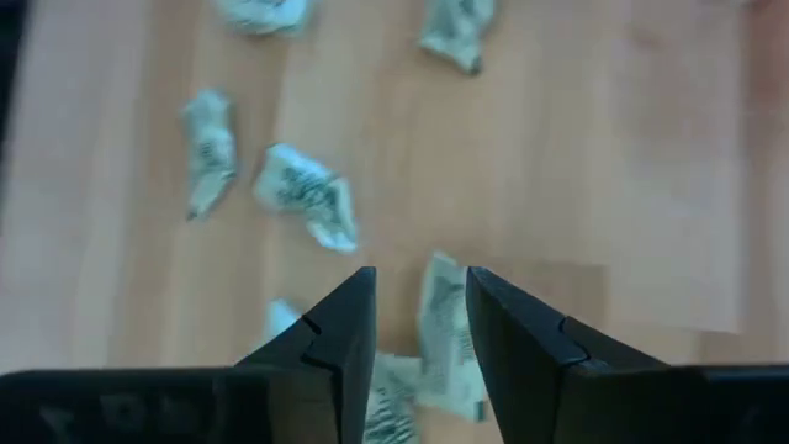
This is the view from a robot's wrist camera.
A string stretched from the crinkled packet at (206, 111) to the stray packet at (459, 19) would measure 10.8 centimeters.
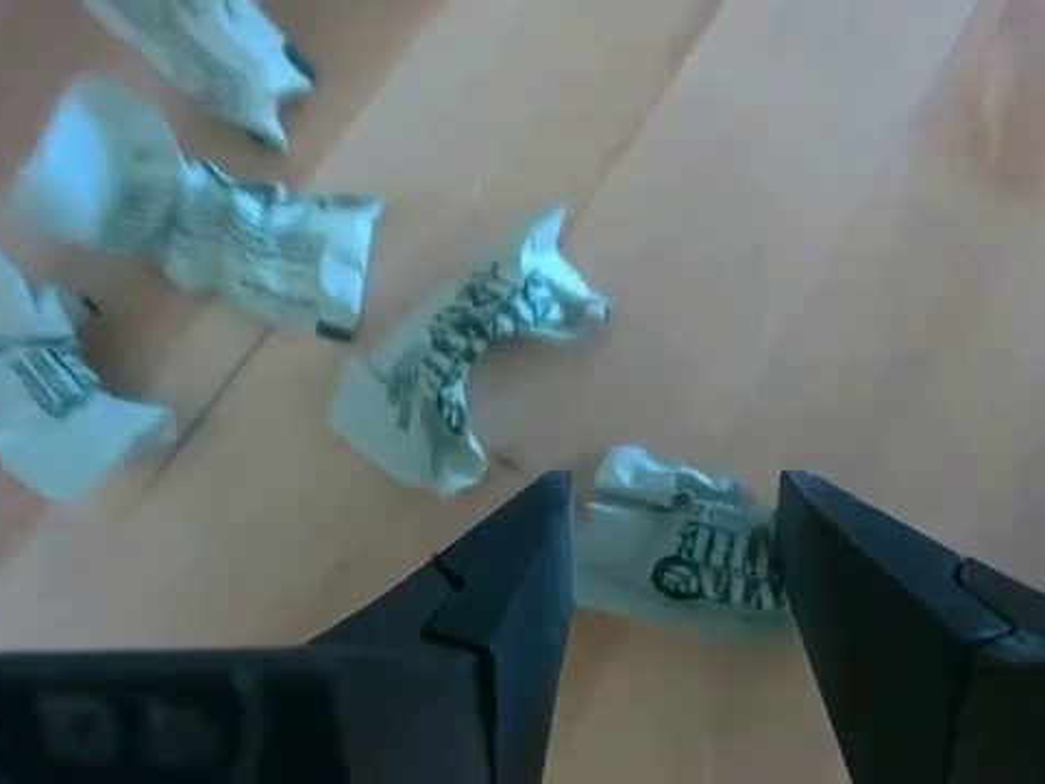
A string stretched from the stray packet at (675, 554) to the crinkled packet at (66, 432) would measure 9.0 centimeters.
